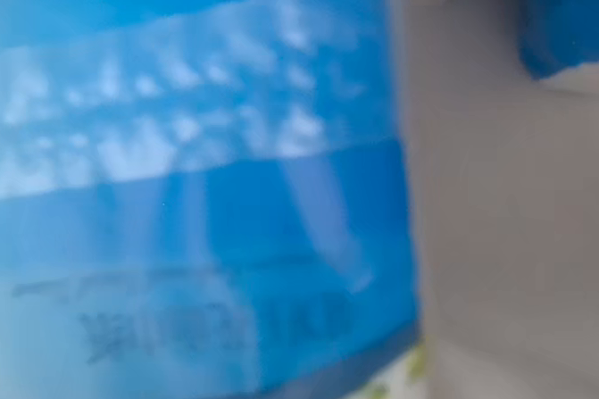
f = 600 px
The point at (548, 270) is 0.0 in above the shelf.
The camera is 5.9 in above the shelf.
